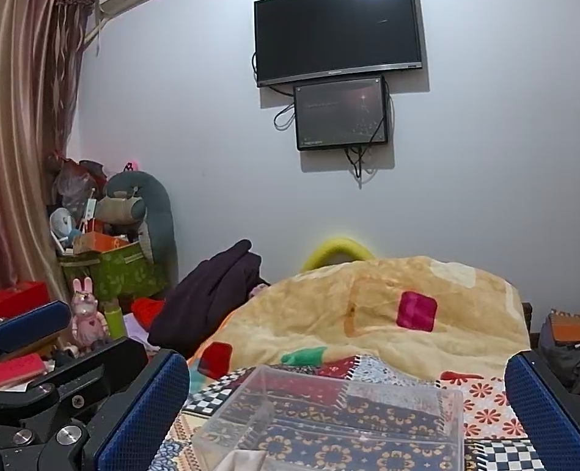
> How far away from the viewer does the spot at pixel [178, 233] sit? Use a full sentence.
The estimated depth of the spot at pixel [178, 233] from the camera is 201 cm.
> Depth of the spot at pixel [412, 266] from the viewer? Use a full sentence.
Relative to the camera, the spot at pixel [412, 266] sits at a depth of 87 cm.
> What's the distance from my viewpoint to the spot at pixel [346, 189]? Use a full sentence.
The distance from the camera to the spot at pixel [346, 189] comes out to 165 cm.
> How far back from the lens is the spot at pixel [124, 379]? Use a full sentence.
The picture puts the spot at pixel [124, 379] at a depth of 13 cm.
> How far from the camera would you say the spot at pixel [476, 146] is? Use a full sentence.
The camera sees the spot at pixel [476, 146] at a depth of 141 cm.
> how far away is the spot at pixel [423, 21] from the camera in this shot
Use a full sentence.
The camera is separated from the spot at pixel [423, 21] by 137 cm.
